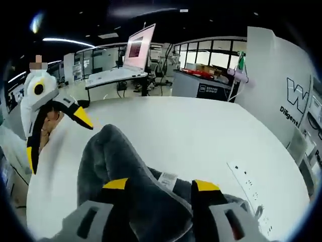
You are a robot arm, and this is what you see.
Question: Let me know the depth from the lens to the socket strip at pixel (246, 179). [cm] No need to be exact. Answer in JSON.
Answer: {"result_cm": 19}

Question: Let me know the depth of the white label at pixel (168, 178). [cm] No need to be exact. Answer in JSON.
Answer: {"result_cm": 18}

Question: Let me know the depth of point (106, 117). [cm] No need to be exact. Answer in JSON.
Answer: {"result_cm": 35}

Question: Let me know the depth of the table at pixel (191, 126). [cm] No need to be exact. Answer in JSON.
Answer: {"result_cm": 35}

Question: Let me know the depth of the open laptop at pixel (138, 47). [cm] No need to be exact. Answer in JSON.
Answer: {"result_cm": 38}

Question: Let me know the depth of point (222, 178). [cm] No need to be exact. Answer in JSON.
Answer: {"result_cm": 19}

